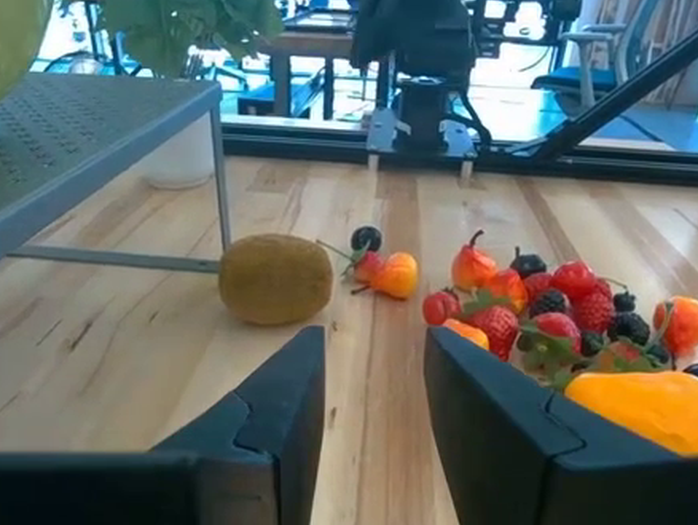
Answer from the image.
Placing a thin print of this photo face up on a lightbox and looking down, which side would the knobbly blackberry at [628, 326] appear on: right or left? -> Right.
To hold on to the knobbly blackberry with a single half-width crop, which side should I cut away, right or left? -> Left.
